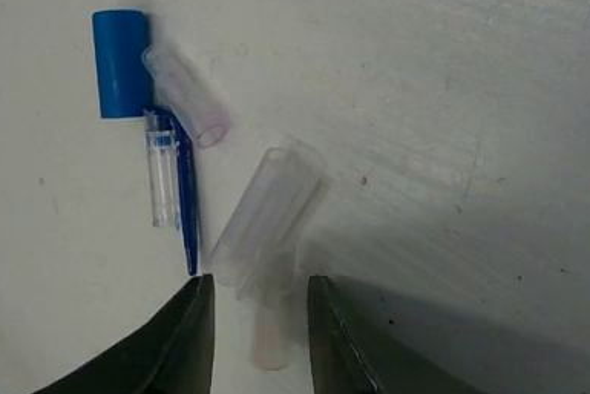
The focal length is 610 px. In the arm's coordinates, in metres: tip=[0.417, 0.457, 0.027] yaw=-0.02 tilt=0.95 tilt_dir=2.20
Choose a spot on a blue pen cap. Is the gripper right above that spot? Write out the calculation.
Blue pen cap: at (120, 31)
Spot straight below the gripper: (287, 251)
Offset right in the image ≈ -0.051 m
Offset up in the image ≈ 0.057 m
Image right, in the arm's axes = (cos(yaw), sin(yaw)) = (cos(-0.02), sin(-0.02)) = (1.000, -0.020)
Image up, in the arm's axes = (-sin(yaw), cos(yaw)) = (0.020, 1.000)
Move = offset right * image right + offset up * image up = -0.051 * (1.000, -0.020) + 0.057 * (0.020, 1.000) = (-0.050, 0.058) m
New position = tip + move = (0.417, 0.457) + (-0.050, 0.058) = (0.367, 0.515) m
Distance to move = sqrt((-0.050)^2 + 0.058^2) = 0.077 m
Lined up (within 0.02 m)? 0.077 >= 0.02, so no
